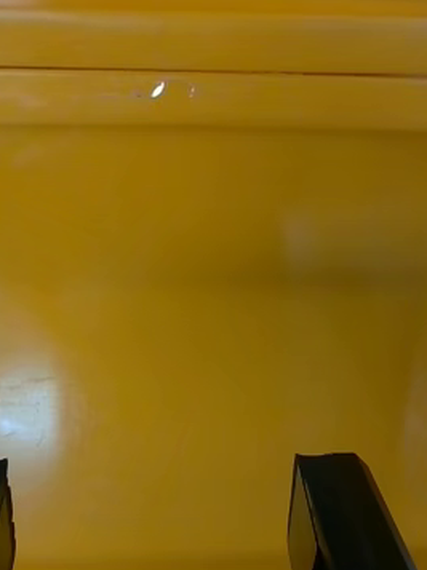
Tell me the distance from the viewpoint to pixel x=389, y=45. Reply in plain English.
Its depth is about 163 mm.
Is the separation between pixel x=98, y=494 and the camera under 540 mm? Reply YES or NO.
YES
Depth estimate for the yellow bin @ x=175, y=326, please. Reply in plain English.
Estimated at 269 mm.
Say which is nearer to the lens: pixel x=147, y=152 or pixel x=163, y=390. Reply in plain English.
Pixel x=147, y=152.
At what distance from the camera does pixel x=181, y=313 appear? Reply in plain English.
It's roughly 266 mm from the lens.
